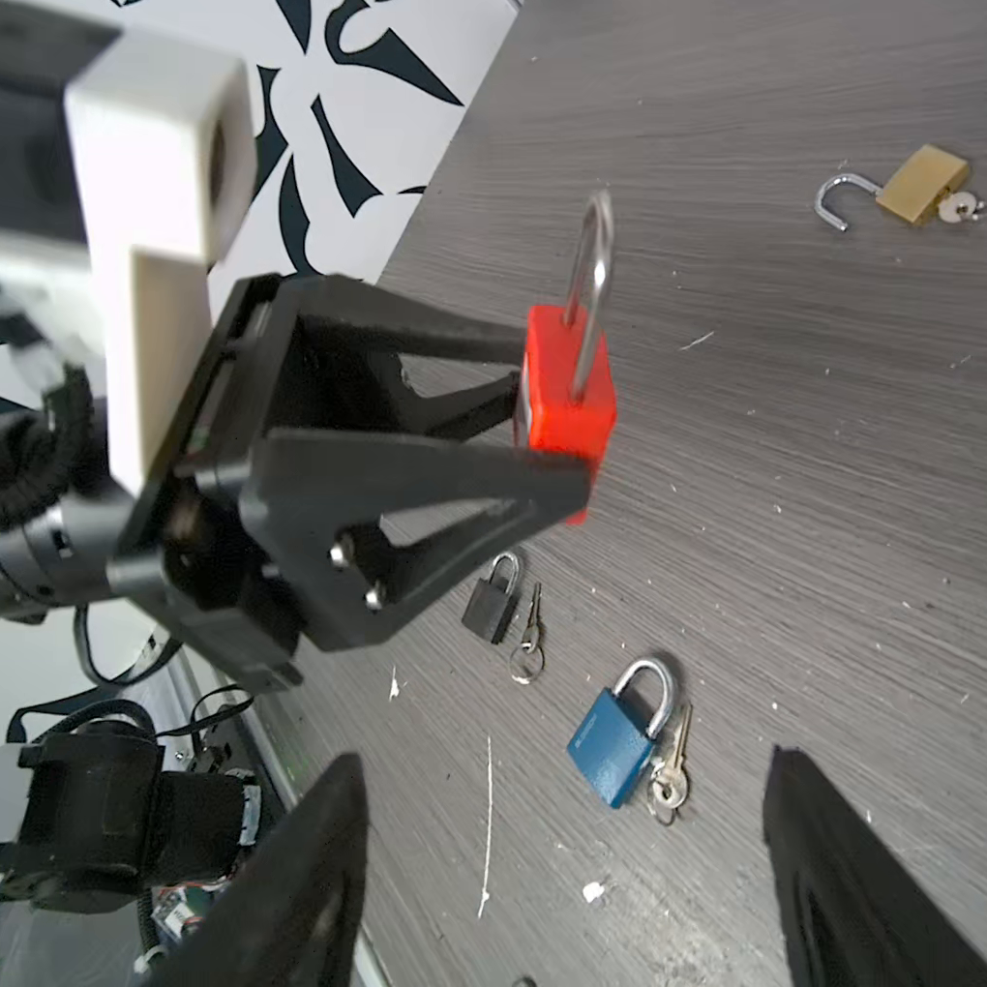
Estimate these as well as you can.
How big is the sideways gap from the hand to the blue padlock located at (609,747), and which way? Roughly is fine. I'd say 2 centimetres to the right.
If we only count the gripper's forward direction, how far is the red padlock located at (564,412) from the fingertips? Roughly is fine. Something like 8 centimetres.
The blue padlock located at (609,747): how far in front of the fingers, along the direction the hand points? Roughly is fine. 15 centimetres ahead.
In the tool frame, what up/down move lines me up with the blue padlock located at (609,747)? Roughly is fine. Shift 19 centimetres down.
